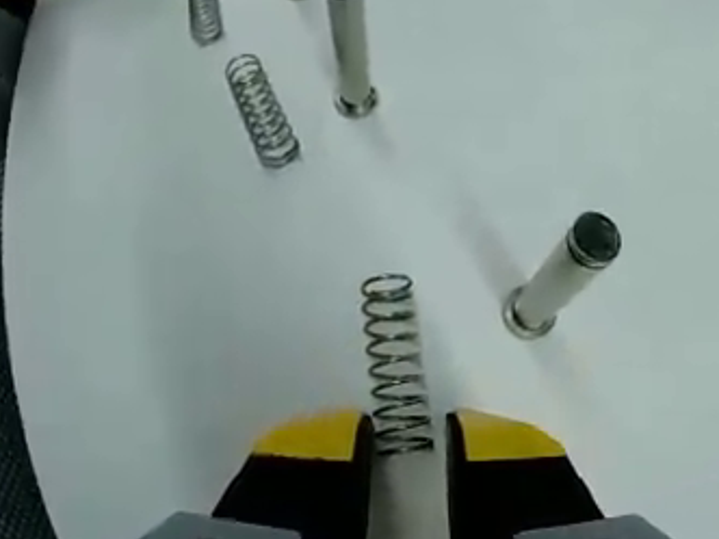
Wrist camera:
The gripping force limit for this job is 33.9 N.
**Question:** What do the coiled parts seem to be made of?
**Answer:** Metal wire

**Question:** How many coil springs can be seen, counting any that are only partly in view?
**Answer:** There are three coil springs in view.

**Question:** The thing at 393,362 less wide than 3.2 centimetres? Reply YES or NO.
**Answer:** YES.

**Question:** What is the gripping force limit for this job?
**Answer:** The gripping force limit is 33.9 N.

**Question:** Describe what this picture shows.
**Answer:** A gripper with yellow and black fingers is at a coil spring on a white surface, with more springs and upright metal pins nearby.

